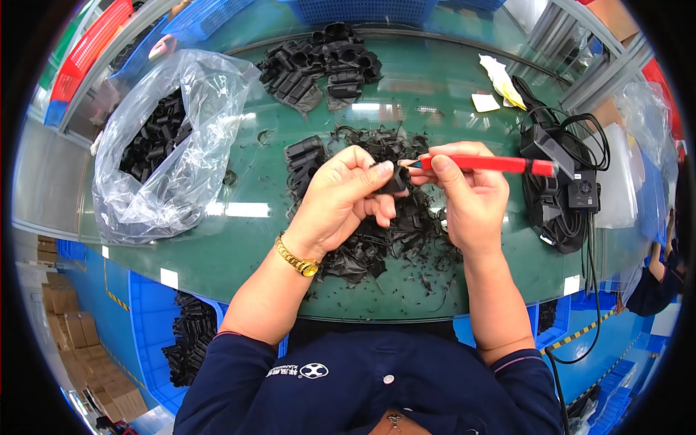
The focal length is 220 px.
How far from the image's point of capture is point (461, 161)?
18.7cm

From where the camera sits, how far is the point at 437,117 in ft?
2.247

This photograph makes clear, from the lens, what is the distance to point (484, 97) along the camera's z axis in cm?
35.3

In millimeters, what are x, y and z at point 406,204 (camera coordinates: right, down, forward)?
(79, -11, 325)

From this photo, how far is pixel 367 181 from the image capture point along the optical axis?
0.214 m

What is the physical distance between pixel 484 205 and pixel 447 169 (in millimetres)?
49

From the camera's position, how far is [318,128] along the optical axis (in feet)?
1.210

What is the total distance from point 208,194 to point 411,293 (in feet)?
1.292

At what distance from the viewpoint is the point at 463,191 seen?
0.185m

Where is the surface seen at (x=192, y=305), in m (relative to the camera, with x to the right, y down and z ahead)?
(-0.610, 0.356, 0.625)

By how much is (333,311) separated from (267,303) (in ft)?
0.367

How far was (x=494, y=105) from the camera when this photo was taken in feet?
1.132

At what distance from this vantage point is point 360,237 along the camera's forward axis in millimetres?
306

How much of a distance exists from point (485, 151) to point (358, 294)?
0.255 m

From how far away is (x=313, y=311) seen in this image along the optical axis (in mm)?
315

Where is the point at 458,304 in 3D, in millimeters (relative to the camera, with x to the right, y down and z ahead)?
(166, 146, 301)

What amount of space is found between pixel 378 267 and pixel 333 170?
15.8 centimetres
